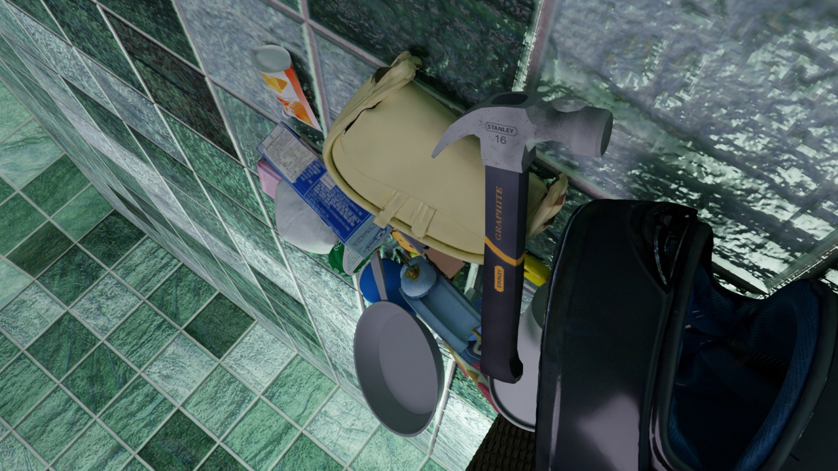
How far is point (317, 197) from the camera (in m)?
0.747
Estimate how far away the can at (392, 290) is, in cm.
95.6
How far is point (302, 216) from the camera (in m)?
0.829
